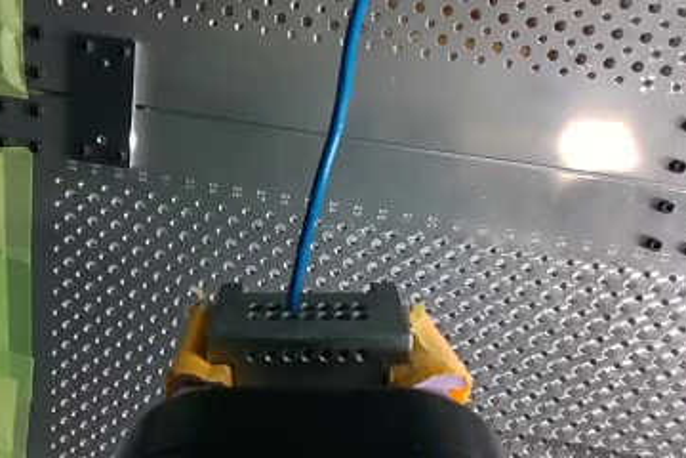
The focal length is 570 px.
(1) To grasp the bright glare located at (599, 145), what opening width is needed? Answer in a sentence.
Solution: The true width of the bright glare located at (599, 145) is 36mm.
(2) How far does the bright glare located at (599, 145) extend at its longest? Answer in a sentence.
Solution: A ruler laid along the bright glare located at (599, 145) would read about 56mm.
(3) So how far away from us is the bright glare located at (599, 145) in this picture? Answer in a sentence.
Solution: By my estimate, the bright glare located at (599, 145) is 429mm from the camera.
